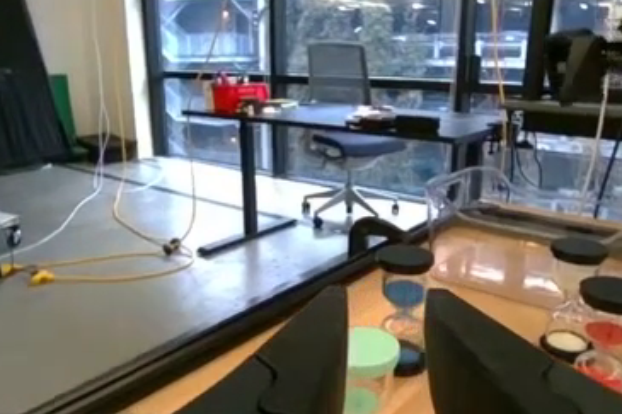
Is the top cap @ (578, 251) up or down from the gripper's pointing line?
Move the gripper down.
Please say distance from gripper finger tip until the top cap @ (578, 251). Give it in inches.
15.2 in in a straight line.
